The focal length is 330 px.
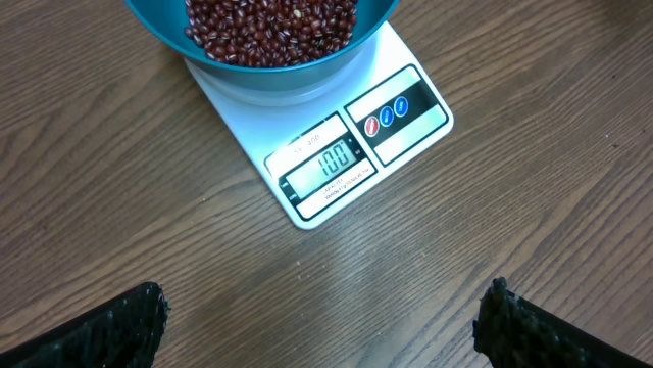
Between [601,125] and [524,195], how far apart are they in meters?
0.100

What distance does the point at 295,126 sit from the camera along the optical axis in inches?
9.70

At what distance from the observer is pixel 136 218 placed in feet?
0.816

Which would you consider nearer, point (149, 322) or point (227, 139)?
point (149, 322)

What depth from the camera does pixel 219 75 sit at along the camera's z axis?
0.185m

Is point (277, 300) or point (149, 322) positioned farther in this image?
point (277, 300)

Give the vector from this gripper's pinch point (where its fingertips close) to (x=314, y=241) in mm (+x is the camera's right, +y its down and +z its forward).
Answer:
(-9, 10, 160)

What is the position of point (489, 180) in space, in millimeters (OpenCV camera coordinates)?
(134, -4, 274)

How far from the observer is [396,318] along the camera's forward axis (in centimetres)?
25.2

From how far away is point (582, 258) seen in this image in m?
0.270

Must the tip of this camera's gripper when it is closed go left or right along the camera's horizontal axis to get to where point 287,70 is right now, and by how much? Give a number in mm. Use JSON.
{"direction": "left", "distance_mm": 19}

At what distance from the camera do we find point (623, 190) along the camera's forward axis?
0.281 meters

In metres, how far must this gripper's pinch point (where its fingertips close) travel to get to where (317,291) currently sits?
0.162

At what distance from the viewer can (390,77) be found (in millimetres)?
258

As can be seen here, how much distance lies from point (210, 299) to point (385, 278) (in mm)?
132

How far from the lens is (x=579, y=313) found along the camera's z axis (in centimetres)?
26.2

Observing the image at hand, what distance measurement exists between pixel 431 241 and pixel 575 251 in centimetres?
12.3

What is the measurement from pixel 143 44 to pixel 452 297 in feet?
1.059

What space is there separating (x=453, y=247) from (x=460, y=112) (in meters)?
0.113

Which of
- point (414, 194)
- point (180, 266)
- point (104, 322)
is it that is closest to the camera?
point (104, 322)

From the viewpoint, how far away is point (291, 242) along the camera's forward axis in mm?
254

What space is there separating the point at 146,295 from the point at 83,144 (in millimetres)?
230

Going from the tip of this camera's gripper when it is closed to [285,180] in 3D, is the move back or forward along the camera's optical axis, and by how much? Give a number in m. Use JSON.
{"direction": "forward", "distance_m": 0.148}

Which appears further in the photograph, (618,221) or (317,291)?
(618,221)

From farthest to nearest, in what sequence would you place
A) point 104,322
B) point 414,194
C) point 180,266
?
point 414,194 → point 180,266 → point 104,322

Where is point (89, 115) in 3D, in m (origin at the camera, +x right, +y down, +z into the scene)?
(-0.189, -0.055, 0.259)

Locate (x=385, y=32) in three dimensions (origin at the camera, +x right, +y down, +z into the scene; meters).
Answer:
(0.045, -0.121, 0.262)
